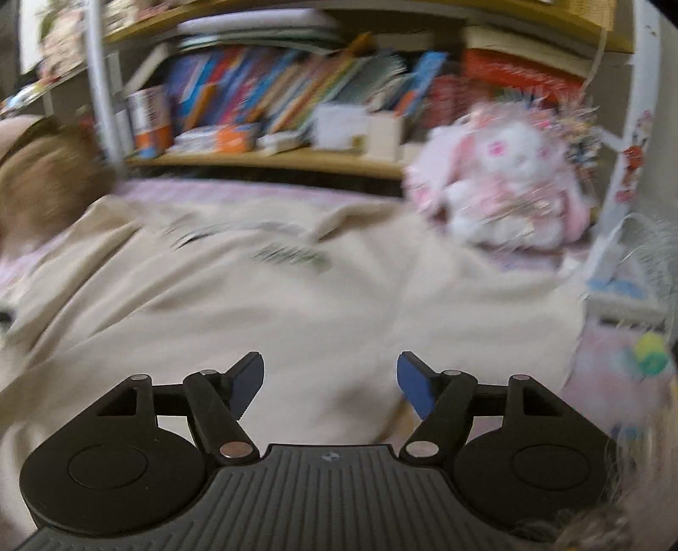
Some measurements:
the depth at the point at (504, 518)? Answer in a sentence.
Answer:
That's 3.5 centimeters.
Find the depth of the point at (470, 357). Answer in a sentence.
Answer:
It's about 23.6 centimeters away.
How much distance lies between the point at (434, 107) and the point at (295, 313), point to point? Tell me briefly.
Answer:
Straight line: 37.8 centimeters.
